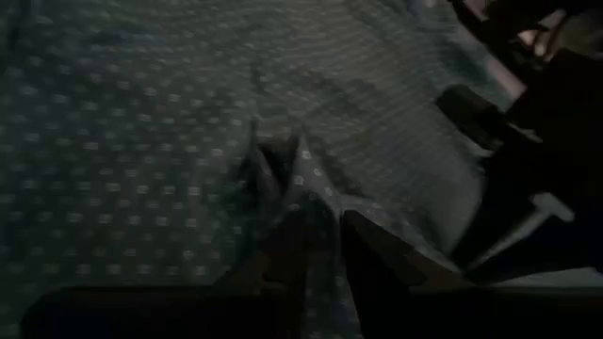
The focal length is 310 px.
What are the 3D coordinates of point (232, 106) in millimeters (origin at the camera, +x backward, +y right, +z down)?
(-176, -42, -38)

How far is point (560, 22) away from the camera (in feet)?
1.281

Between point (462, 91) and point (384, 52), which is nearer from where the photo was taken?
point (462, 91)

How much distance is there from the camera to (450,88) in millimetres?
206

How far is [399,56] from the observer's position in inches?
11.19

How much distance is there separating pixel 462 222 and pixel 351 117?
127mm

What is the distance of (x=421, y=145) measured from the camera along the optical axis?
0.261 meters

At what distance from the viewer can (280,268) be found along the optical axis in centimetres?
6.5

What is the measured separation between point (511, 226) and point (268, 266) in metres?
0.160

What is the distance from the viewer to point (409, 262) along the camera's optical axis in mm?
67

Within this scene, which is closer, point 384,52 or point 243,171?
point 243,171

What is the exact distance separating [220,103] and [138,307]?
0.151 metres

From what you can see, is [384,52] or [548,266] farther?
[384,52]

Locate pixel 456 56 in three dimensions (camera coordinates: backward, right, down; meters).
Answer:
(-0.329, 0.166, -0.127)

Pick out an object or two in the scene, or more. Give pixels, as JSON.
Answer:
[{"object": "T-shirt", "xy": [283, 174]}]

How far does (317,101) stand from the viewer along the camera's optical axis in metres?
0.213

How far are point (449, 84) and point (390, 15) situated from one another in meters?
0.094

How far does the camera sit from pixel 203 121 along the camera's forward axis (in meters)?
0.165
